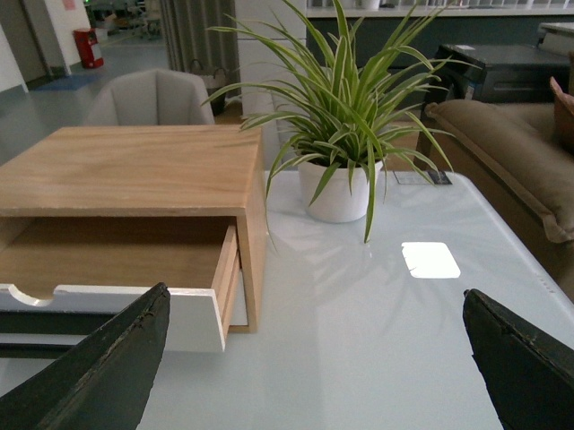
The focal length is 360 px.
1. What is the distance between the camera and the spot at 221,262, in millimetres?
roughly 352 mm
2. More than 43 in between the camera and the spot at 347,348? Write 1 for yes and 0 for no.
0
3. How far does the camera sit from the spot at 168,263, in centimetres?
roughly 43.4 cm
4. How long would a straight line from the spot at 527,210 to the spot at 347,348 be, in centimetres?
roughly 90.5 cm
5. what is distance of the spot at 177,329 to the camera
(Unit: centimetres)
roughly 32.0 cm
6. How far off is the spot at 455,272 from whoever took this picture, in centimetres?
roughly 61.3 cm
